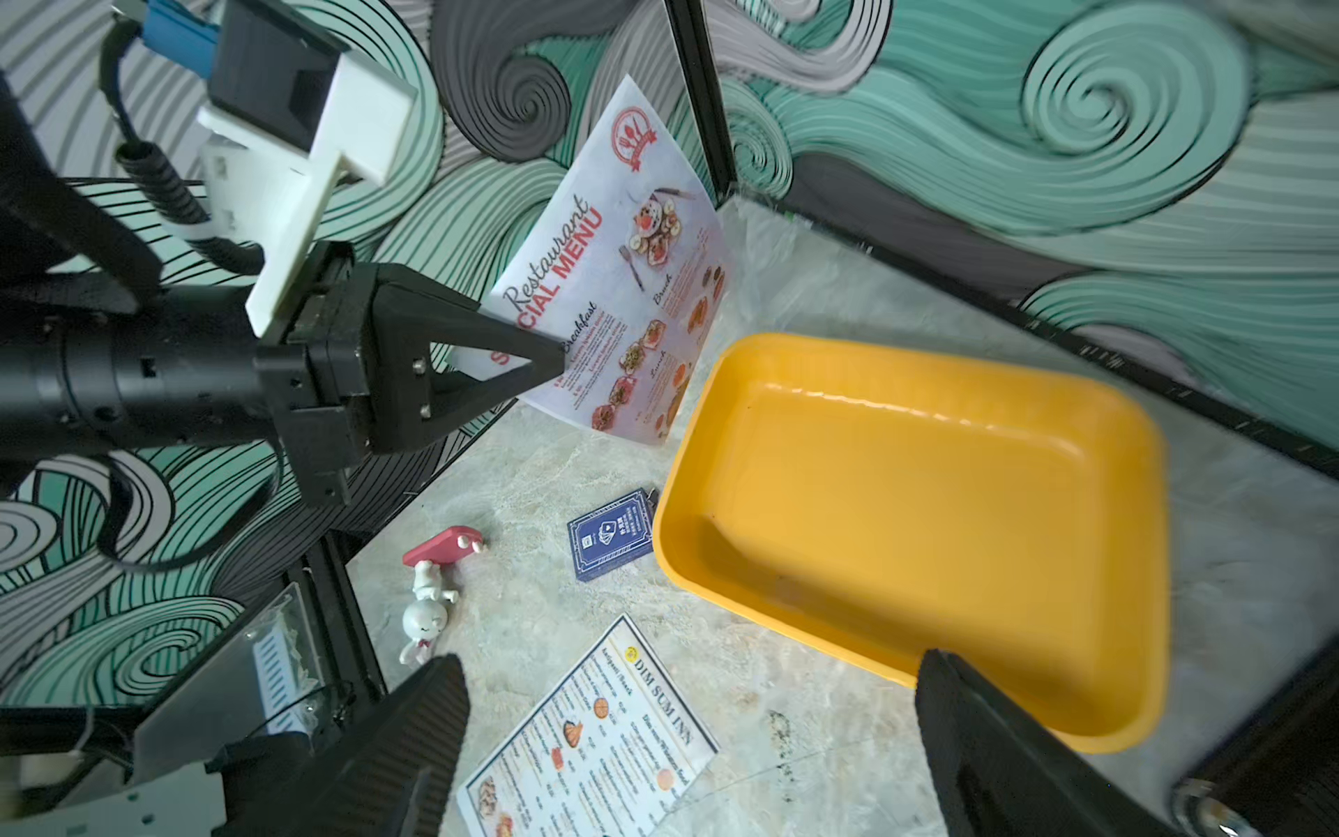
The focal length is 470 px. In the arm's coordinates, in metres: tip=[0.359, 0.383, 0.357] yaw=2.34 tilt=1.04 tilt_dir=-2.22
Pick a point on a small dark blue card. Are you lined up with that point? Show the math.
Small dark blue card: at (611, 533)
Going straight down, the gripper lands at: (793, 720)
Gap right in the image ≈ -0.164 m
Gap up in the image ≈ 0.151 m
Image right, in the arm's axes = (cos(yaw), sin(yaw)) = (cos(2.34), sin(2.34)) = (-0.696, 0.718)
Image up, in the arm's axes = (-sin(yaw), cos(yaw)) = (-0.718, -0.696)
Move = gap right * image right + gap up * image up = -0.164 * (-0.696, 0.718) + 0.151 * (-0.718, -0.696) = (0.006, -0.223) m
New position = tip + move = (0.359, 0.383) + (0.006, -0.223) = (0.365, 0.160) m
Length of the move = sqrt(0.006^2 + (-0.223)^2) = 0.223 m
Lined up (within 0.02 m)? 0.223 >= 0.02, so no
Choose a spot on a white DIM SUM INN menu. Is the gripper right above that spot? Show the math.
White DIM SUM INN menu: at (611, 748)
Going straight down, the gripper lands at: (793, 720)
Gap right in the image ≈ -0.157 m
Gap up in the image ≈ -0.020 m
Image right, in the arm's axes = (cos(yaw), sin(yaw)) = (cos(2.34), sin(2.34)) = (-0.696, 0.718)
Image up, in the arm's axes = (-sin(yaw), cos(yaw)) = (-0.718, -0.696)
Move = gap right * image right + gap up * image up = -0.157 * (-0.696, 0.718) + (-0.020) * (-0.718, -0.696) = (0.124, -0.099) m
New position = tip + move = (0.359, 0.383) + (0.124, -0.099) = (0.483, 0.284) m
Length of the move = sqrt(0.124^2 + (-0.099)^2) = 0.159 m
Lined up (within 0.02 m)? 0.159 >= 0.02, so no
